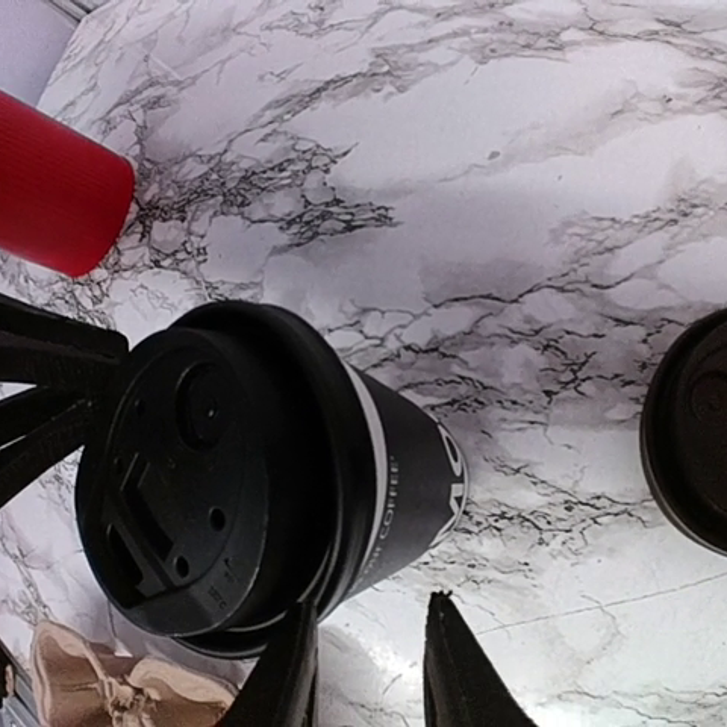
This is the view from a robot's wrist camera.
Is the x-value of the red cup at column 15, row 182 larger than that of the black cup at column 258, row 480 in the image? Return JSON.
=> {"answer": "no"}
If I exchange the positions of the black cup at column 258, row 480 and the red cup at column 15, row 182, which way does the red cup at column 15, row 182 travel in this photo, left or right? Return JSON.
=> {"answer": "right"}
Which of the red cup at column 15, row 182 or the black cup at column 258, row 480 could the wrist camera touch with a shorter straight move? Return JSON.
=> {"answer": "the black cup"}
